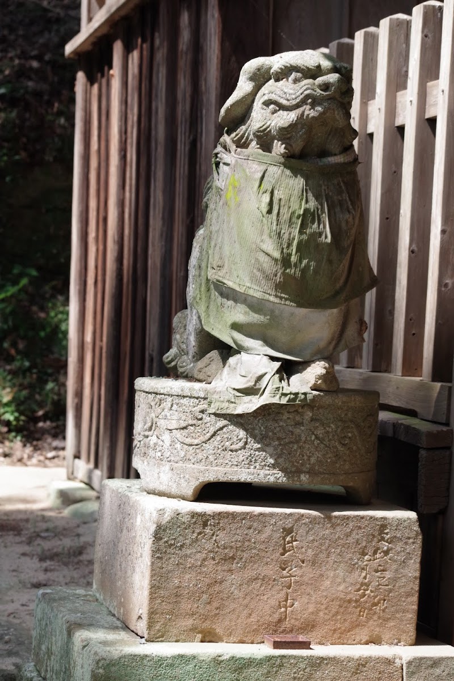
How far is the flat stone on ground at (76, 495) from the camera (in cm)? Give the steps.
Endpoints: (48, 498), (98, 494)
Real span ≈ 35.7 cm
Apparent span = √((98 - 48)² + (498 - 494)²) = 50 px
Focal length ≈ 1670 px
Depth = focal length · real span / apparent span = 1670 · 35.7 / 50 = 1192.4 cm
